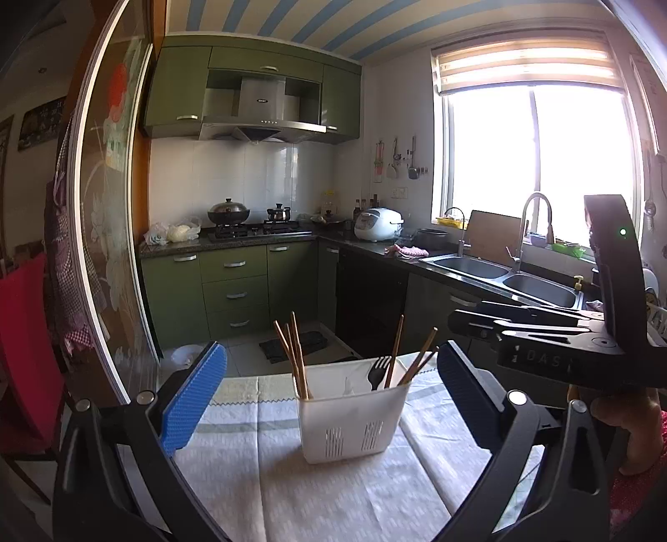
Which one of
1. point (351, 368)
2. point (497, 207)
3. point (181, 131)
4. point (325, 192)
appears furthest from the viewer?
point (325, 192)

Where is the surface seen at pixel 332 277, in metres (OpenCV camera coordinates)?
(0.007, 0.027, 1.796)

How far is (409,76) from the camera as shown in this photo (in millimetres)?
1518

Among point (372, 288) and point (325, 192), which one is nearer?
point (372, 288)

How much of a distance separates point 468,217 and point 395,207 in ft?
1.95

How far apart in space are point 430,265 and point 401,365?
2.965ft

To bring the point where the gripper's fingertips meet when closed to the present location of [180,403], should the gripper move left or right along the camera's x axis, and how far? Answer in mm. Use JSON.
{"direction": "left", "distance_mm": 52}

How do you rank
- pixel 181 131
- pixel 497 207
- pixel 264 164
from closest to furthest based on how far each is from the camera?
pixel 497 207 < pixel 181 131 < pixel 264 164

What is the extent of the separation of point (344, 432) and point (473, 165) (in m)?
1.71

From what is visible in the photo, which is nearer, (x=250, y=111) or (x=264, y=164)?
(x=250, y=111)

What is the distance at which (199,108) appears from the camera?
131.3 cm

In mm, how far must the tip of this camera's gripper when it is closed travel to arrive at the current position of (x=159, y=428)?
93

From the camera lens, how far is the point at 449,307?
997 mm

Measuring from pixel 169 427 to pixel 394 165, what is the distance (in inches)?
81.61

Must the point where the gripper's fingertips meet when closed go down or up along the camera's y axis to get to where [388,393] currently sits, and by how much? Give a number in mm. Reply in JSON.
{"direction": "down", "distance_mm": 108}

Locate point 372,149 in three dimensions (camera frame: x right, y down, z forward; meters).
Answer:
(0.352, -1.055, 2.004)

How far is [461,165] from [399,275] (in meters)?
0.96

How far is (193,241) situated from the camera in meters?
1.58

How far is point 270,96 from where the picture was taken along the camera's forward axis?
160.8 centimetres

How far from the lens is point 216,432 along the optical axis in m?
0.34

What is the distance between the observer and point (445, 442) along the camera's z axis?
32.9 centimetres

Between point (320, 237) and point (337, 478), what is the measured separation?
165.2 cm

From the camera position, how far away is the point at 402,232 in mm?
1777

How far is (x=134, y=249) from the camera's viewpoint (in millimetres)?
1166

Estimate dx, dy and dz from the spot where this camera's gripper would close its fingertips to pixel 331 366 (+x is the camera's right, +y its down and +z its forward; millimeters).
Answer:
(0, 86, 187)

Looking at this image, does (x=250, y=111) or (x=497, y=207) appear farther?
(x=250, y=111)

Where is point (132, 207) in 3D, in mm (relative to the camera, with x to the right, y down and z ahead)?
(-1237, -405, 1203)
